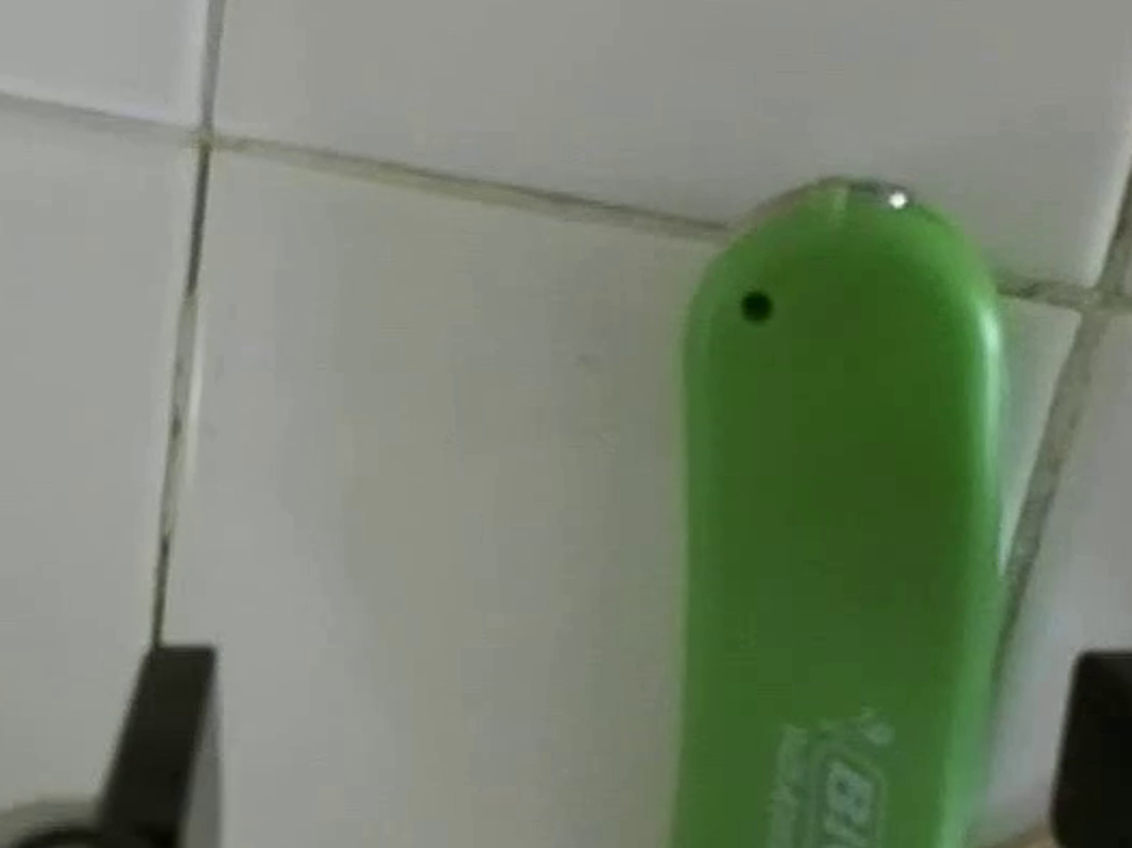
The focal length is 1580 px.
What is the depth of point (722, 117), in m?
0.192
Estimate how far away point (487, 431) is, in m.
0.213
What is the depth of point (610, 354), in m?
0.205
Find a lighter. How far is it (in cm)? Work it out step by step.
Pixel: (840, 614)
Endpoints: (679, 613), (1001, 631)
Apparent size = sqrt((1001 - 679)**2 + (631 - 613)**2) = 323 px
True size ~ 3.7 cm
Depth = focal length * true size / apparent size = 1580 * 3.7 / 323 = 18.1 cm
